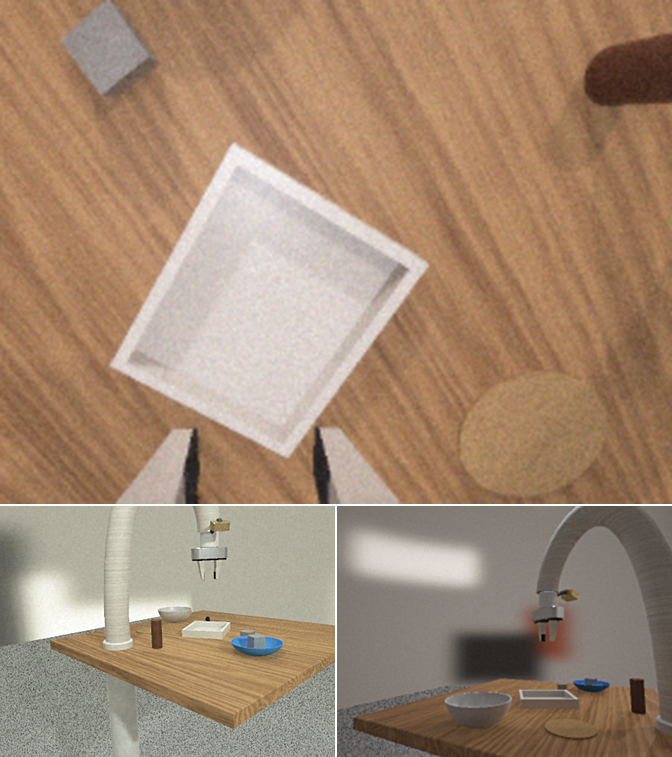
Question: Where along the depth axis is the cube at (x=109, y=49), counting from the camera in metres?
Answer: Around 0.267 m.

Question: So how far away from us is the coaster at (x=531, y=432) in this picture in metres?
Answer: Estimated at 0.387 m.

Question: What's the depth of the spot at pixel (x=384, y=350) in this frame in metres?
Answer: 0.362 m.

